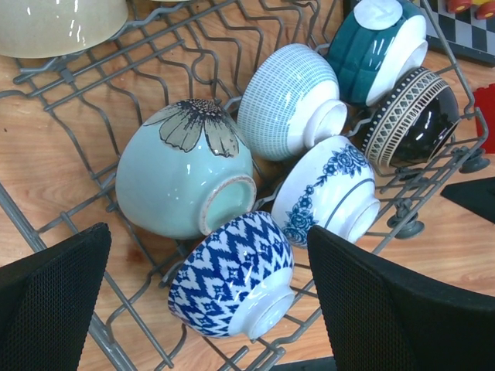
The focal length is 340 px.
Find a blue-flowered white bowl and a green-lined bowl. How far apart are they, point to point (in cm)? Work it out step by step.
Blue-flowered white bowl: pixel (329, 193), depth: about 27.3 cm
Green-lined bowl: pixel (291, 100), depth: about 27.0 cm
Difference across the image: about 8.2 cm
Depth difference = 27.3 - 27.0 = 0.3 cm
Distance = sqrt(difference across the image^2 + depth difference^2) = sqrt(8.2^2 + 0.3^2) = 8.2 cm
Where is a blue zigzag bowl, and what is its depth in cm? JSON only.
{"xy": [230, 273], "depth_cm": 23.0}
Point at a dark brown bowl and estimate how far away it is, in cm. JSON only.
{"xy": [415, 116], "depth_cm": 31.9}
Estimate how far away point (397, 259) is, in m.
0.421
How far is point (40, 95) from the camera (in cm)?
28.6
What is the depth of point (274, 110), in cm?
27.4
